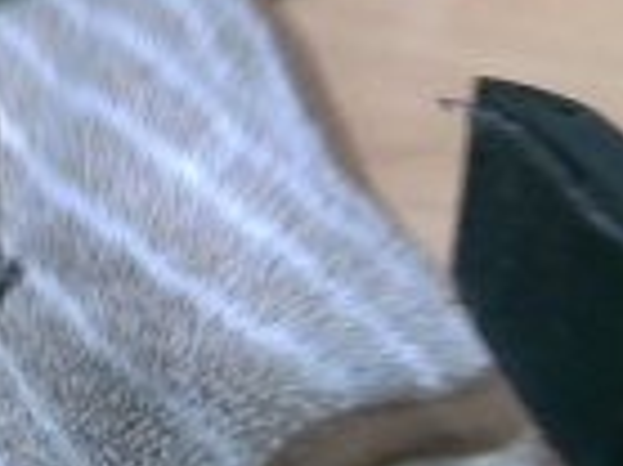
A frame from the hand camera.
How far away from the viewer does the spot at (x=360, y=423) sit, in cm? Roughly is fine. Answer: 15 cm
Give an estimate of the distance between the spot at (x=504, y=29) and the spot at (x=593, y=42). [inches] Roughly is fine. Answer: 1 in
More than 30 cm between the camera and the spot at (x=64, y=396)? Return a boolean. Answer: False
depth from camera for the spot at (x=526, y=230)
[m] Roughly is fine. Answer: 0.09 m
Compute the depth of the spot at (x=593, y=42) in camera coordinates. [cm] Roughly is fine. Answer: 28 cm
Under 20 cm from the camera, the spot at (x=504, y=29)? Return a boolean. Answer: False
